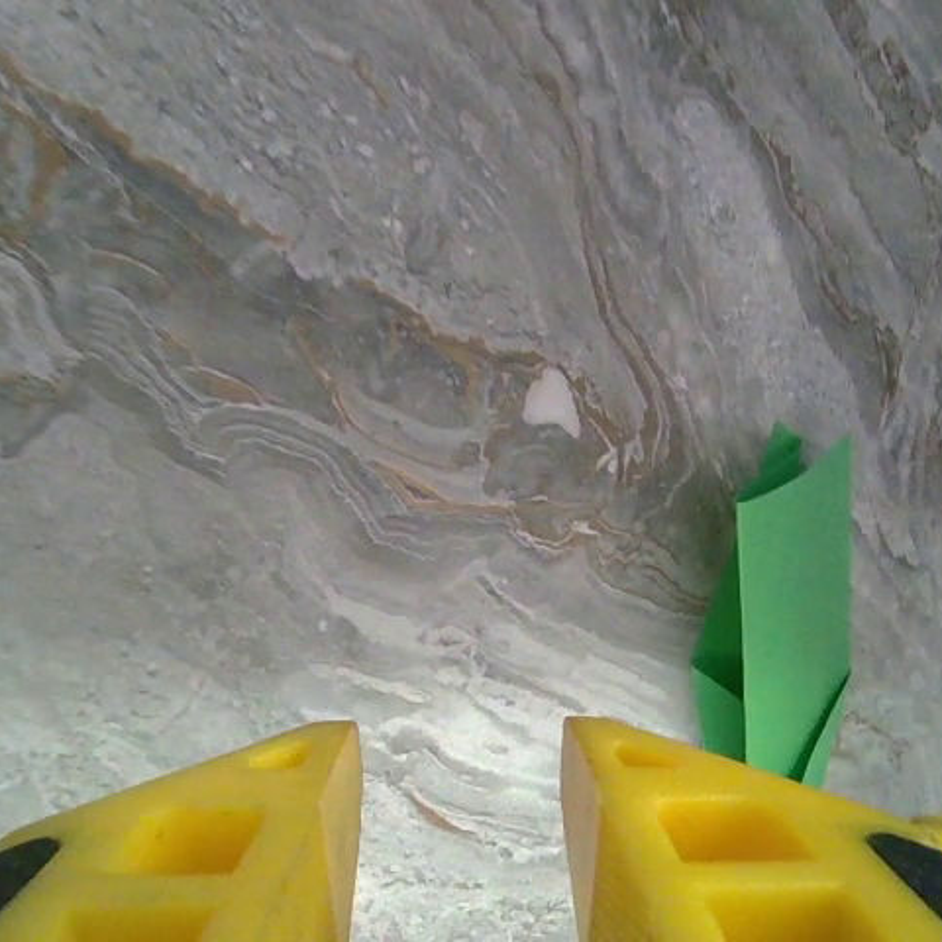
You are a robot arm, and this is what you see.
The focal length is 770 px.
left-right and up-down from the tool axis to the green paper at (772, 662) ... right 10.0 centimetres; down 8.8 centimetres
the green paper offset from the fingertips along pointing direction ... 12.6 centimetres
